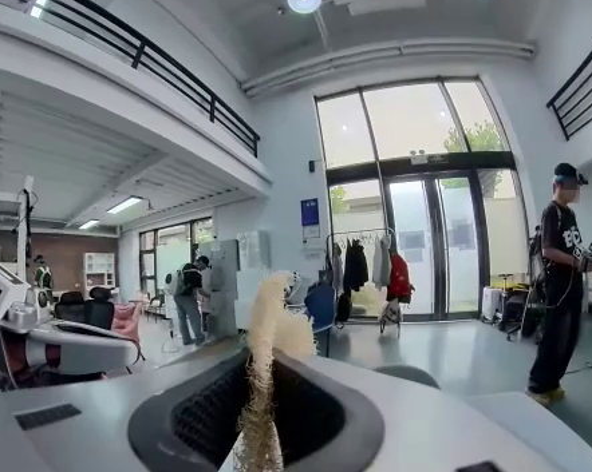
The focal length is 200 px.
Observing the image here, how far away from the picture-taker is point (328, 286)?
226.5 cm

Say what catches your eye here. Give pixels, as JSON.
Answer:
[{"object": "scrubber", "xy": [261, 375]}]

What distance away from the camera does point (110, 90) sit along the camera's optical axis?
1.033 metres

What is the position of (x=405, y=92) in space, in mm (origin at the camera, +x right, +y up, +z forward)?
(2328, 2935, 3559)

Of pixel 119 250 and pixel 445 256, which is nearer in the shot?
pixel 445 256

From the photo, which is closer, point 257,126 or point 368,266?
point 368,266

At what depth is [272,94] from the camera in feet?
13.358

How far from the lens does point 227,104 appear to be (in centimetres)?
303.7

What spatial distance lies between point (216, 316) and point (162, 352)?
1131 millimetres

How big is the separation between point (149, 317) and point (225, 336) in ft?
8.516

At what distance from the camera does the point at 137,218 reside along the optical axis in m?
4.478

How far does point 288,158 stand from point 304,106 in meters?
1.258

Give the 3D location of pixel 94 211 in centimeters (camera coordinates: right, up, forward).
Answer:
(-454.1, 64.9, 322.8)

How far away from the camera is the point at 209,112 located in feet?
8.862

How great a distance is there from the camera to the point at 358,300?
3.434 meters

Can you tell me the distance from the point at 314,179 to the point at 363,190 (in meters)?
0.911

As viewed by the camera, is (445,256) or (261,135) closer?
(445,256)

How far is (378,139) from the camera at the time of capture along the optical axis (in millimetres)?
3619
